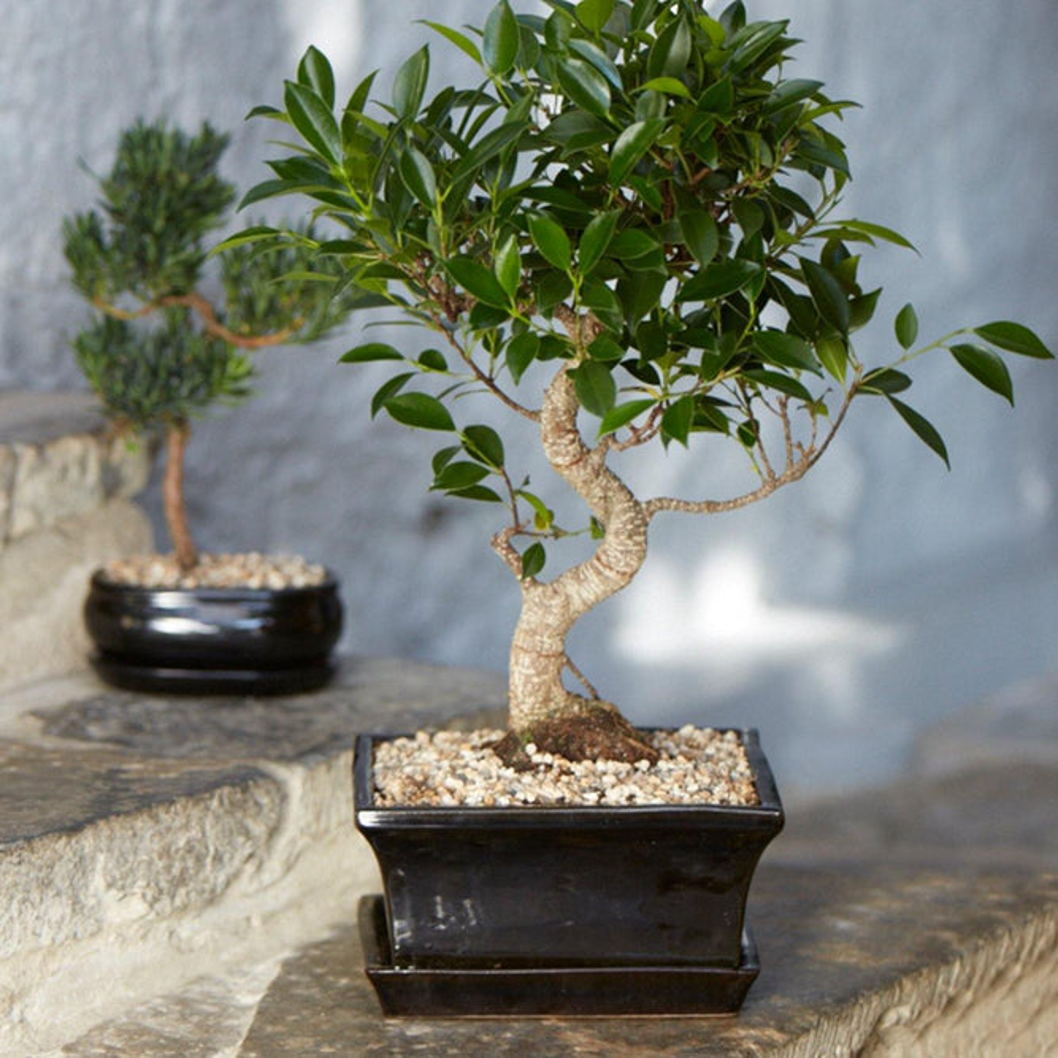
Relative to the camera, the exposed tree root sits at a depth of 91.0 centimeters.
The camera is separated from the pot rim at (575, 814) by 85.8 centimeters.
Between the black ceramic drip tray at (549, 985) and the small bonsai tree at (168, 297), the one more in the foreground is the black ceramic drip tray.
